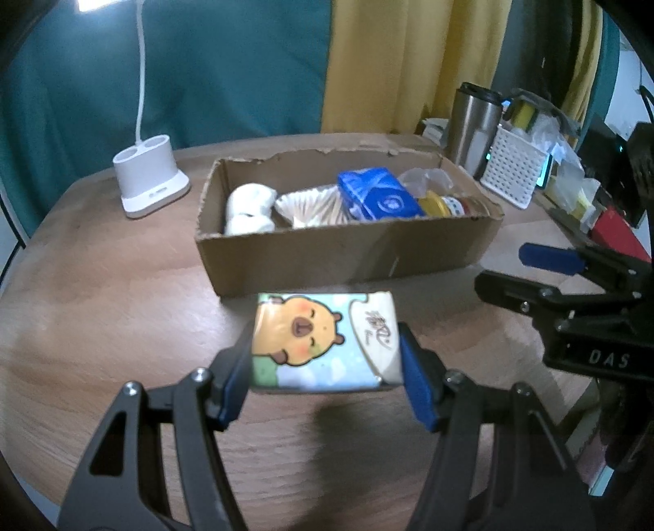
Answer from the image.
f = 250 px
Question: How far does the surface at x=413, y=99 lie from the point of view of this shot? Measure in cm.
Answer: 46

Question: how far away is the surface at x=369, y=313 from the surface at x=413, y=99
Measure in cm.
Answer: 57

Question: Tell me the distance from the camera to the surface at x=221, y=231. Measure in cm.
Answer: 21

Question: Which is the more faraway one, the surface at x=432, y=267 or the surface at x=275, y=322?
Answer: surface at x=432, y=267

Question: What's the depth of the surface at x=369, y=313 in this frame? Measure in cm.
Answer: 11

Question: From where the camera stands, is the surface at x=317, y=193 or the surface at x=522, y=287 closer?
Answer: surface at x=522, y=287

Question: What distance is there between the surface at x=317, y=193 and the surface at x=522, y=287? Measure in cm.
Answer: 18

